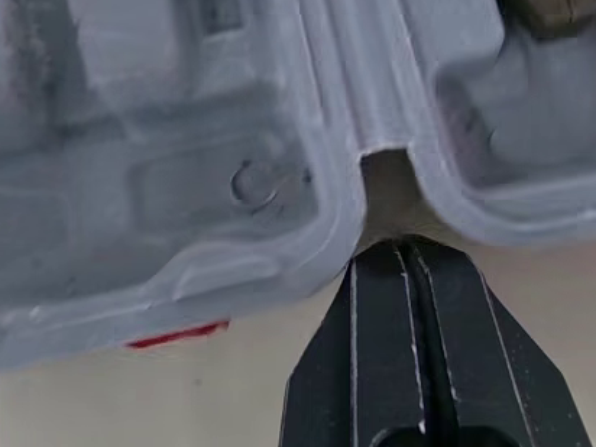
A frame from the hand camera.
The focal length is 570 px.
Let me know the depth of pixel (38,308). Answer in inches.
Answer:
It's about 3.4 in away.
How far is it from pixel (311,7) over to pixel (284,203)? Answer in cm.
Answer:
Straight line: 3.3 cm.
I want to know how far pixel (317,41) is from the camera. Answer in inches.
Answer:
The depth is 3.5 in.
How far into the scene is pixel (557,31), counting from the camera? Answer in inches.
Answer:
I'd estimate 3.5 in.
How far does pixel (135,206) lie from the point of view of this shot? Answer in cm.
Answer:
Pixel (135,206) sits about 10.1 cm away.
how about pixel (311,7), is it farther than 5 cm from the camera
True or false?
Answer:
True.
